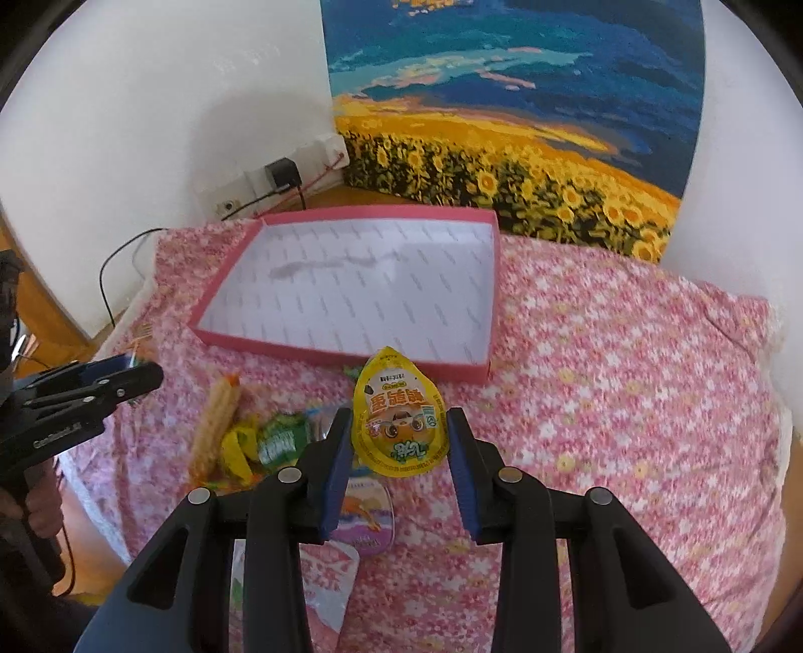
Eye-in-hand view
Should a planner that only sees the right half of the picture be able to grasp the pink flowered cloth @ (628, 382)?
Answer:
Yes.
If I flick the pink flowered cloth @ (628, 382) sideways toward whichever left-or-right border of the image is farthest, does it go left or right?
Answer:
Left.
